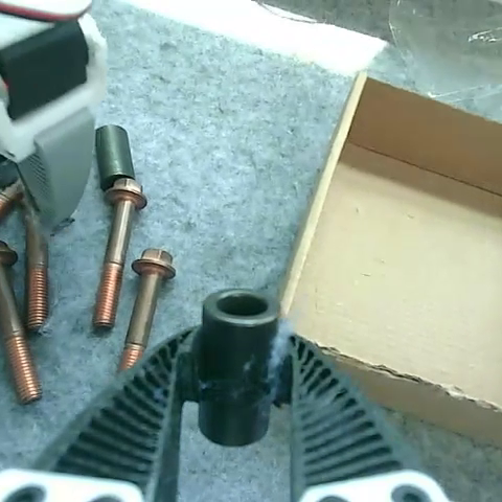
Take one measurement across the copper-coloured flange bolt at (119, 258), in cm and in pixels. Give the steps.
Real size: about 7.2 cm
Opposite edges: (113, 325), (127, 179)
Apparent size = sqrt((127 - 113)^2 + (325 - 179)^2) = 147 px
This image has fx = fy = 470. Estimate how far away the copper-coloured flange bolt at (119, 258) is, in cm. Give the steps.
Distance from the camera = focal length * real size / apparent size = 470 * 7.2 / 147 = 23.0 cm
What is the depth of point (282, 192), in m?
0.267
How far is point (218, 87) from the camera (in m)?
0.301
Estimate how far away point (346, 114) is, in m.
0.231
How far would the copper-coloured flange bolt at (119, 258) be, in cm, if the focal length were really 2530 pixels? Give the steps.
Distance from the camera = focal length * real size / apparent size = 2530 * 7.2 / 147 = 123.9 cm
